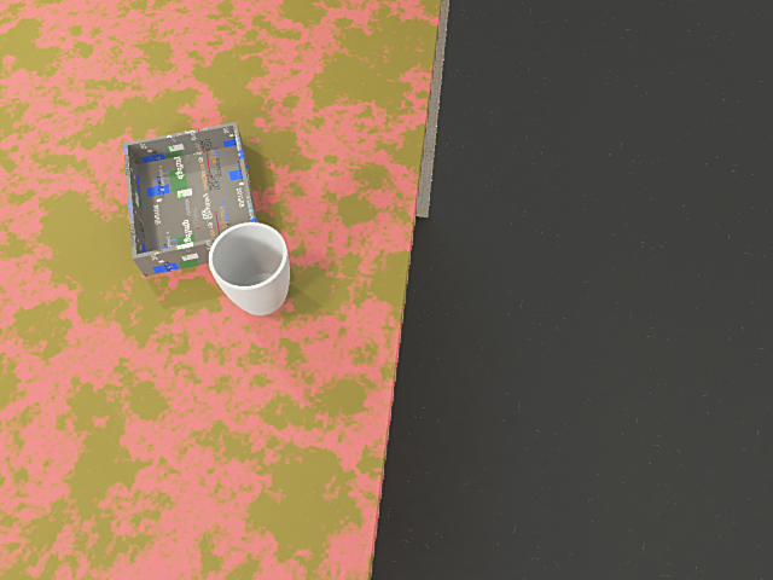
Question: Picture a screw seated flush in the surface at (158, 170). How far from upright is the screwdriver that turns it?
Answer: approximately 0°

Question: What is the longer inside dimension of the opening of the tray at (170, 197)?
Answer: approximately 16.4 centimetres

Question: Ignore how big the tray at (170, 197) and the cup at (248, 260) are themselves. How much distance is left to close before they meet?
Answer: approximately 1.9 centimetres

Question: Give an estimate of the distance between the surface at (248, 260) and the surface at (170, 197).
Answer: approximately 15.7 centimetres

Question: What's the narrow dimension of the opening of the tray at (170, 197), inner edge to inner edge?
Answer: approximately 13.4 centimetres

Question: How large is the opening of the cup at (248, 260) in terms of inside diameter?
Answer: approximately 7.5 centimetres

